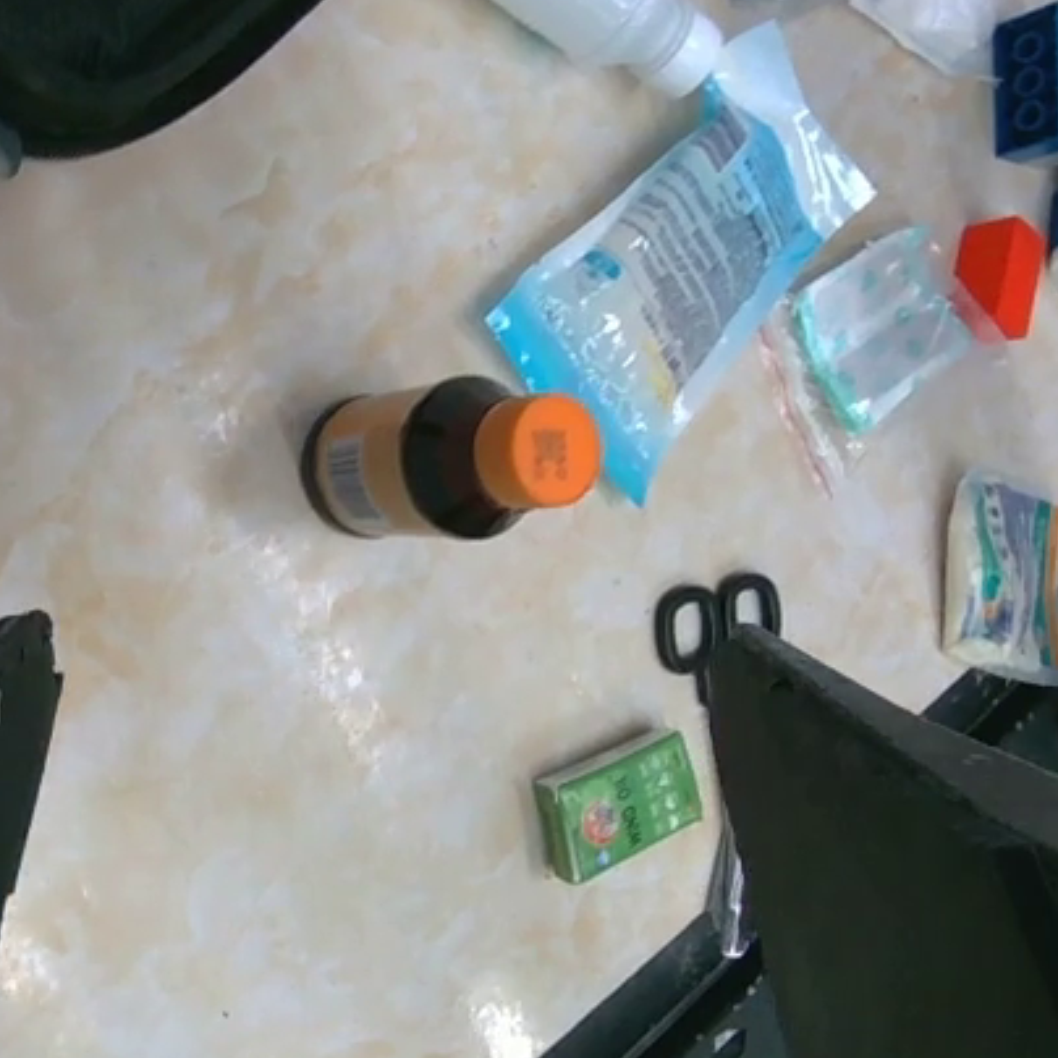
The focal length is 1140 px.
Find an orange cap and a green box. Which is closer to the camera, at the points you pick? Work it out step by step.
Orange cap: at (543, 449), depth ≈ 27.6 cm
Green box: at (619, 802), depth ≈ 39.0 cm
Comparison: 27.6 < 39.0
Closer: orange cap
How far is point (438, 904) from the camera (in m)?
0.38
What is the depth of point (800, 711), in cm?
11.7
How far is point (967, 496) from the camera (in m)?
0.51
